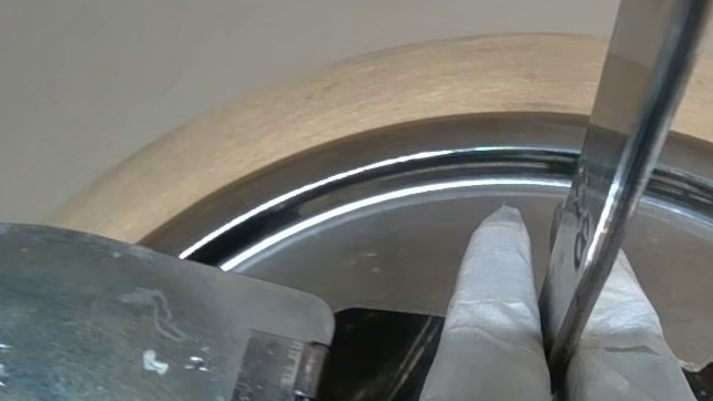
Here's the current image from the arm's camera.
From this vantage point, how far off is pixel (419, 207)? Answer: 18.5 cm or so.
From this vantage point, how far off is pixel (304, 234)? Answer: 18.7 cm or so.
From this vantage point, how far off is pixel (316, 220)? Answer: 18.7 cm or so.
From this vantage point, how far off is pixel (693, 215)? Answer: 16.4 cm or so.
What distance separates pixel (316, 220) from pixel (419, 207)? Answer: I get 2.6 cm.
